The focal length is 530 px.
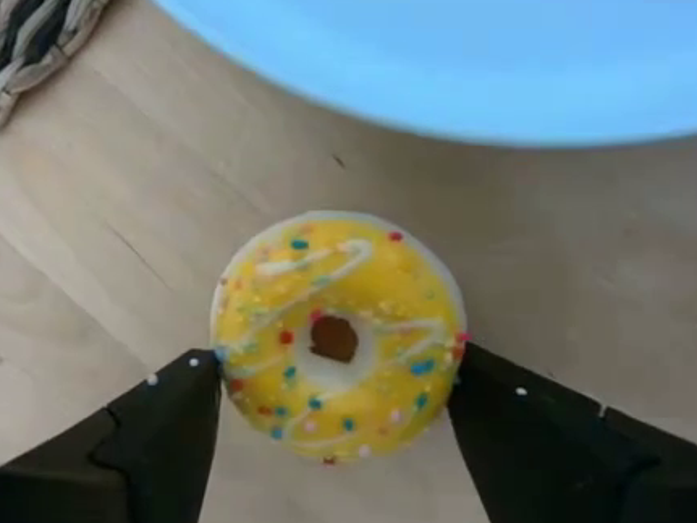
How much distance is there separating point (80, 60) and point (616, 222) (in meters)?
0.10

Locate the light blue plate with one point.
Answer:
(494, 59)

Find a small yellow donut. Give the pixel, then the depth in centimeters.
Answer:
(340, 334), 9.6 centimeters

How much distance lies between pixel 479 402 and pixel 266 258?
4.5cm

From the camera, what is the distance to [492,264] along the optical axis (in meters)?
0.10

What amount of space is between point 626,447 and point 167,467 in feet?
0.19

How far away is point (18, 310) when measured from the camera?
0.376 ft

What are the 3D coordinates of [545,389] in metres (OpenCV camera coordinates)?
(0.030, 0.020, 0.085)

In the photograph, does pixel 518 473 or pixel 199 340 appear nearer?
pixel 518 473

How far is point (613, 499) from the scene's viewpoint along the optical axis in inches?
2.50

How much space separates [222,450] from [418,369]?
51 mm

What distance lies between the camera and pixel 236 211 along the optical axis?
0.331 ft

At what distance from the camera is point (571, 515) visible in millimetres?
71

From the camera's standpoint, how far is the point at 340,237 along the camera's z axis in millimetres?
90

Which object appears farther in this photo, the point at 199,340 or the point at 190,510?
the point at 199,340

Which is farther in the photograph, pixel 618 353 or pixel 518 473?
pixel 618 353

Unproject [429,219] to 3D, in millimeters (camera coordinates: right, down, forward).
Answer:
(15, -8, 102)

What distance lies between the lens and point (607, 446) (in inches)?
2.66

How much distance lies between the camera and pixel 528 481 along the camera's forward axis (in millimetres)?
80
